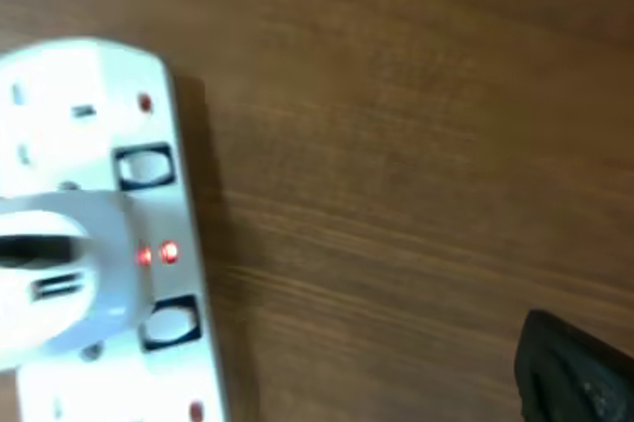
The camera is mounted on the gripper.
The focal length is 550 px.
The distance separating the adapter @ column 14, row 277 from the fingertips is 0.09 meters.
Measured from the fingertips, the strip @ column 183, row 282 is 0.10 meters away.
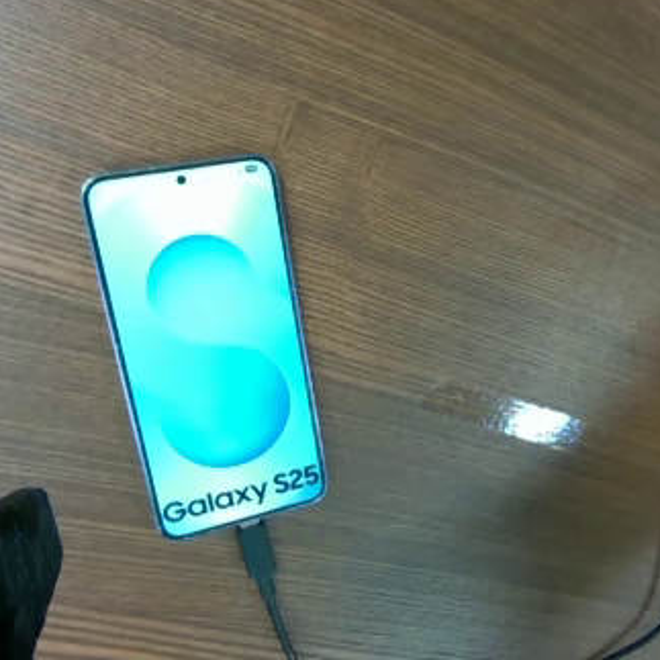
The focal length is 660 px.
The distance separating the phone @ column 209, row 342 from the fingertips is 0.18 meters.
